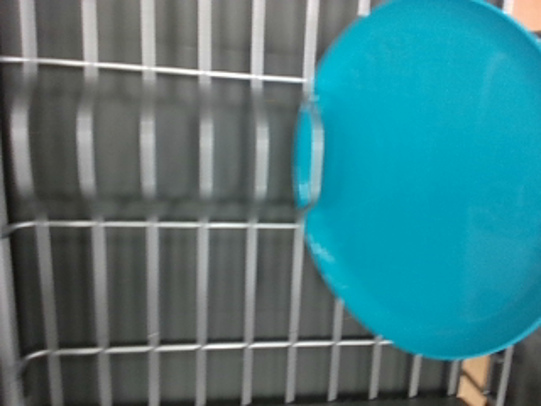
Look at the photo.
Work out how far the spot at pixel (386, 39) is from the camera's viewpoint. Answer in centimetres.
26.2 centimetres
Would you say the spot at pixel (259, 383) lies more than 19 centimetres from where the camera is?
yes
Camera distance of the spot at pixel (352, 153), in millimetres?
300 millimetres
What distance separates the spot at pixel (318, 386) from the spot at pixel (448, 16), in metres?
0.259 metres
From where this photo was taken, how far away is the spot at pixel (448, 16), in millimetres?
235 millimetres
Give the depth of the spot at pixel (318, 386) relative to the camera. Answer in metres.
0.370 metres
